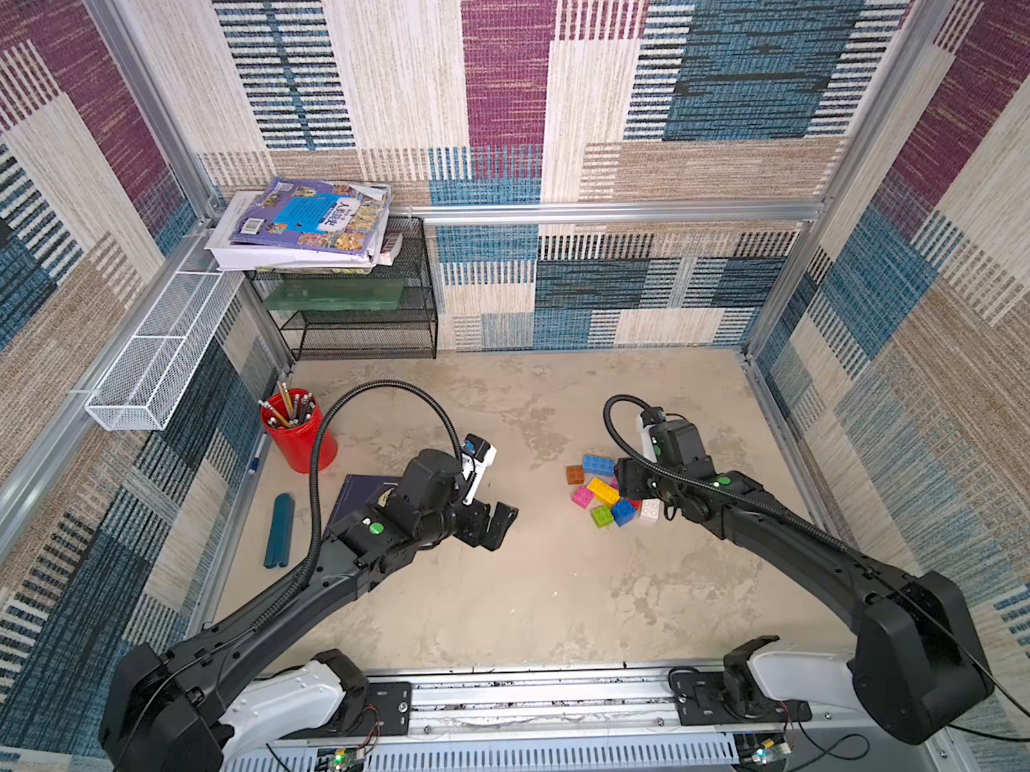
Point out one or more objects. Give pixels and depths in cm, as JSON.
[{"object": "black wire shelf rack", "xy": [389, 308], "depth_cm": 96.2}]
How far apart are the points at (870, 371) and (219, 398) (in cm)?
124.3
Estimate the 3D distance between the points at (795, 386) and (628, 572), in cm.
60.4
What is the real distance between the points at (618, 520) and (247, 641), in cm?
67.6
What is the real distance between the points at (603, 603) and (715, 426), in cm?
47.8
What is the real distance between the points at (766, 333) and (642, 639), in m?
0.81
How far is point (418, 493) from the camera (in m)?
0.58
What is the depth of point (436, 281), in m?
1.11
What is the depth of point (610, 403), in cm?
70.8
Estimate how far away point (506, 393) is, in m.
1.16
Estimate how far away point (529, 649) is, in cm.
80.8
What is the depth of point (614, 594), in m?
0.86
